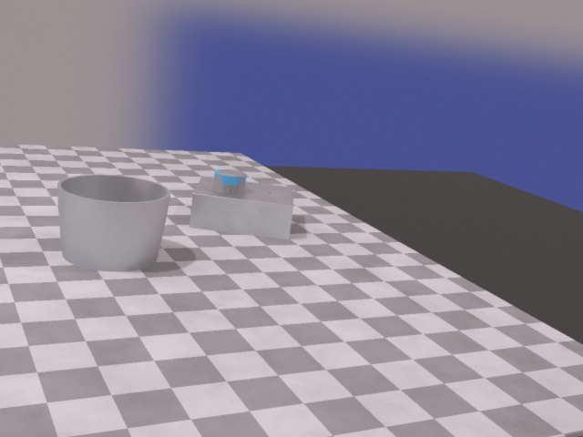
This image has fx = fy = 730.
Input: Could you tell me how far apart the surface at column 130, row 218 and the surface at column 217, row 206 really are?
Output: 22 centimetres
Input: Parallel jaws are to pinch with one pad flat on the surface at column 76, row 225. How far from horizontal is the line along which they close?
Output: 6°
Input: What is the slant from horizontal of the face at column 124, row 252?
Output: 83°
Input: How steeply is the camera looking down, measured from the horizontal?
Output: 15°
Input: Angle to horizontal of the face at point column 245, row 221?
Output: 90°
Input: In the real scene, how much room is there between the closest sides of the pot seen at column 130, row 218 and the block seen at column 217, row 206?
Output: 11 centimetres
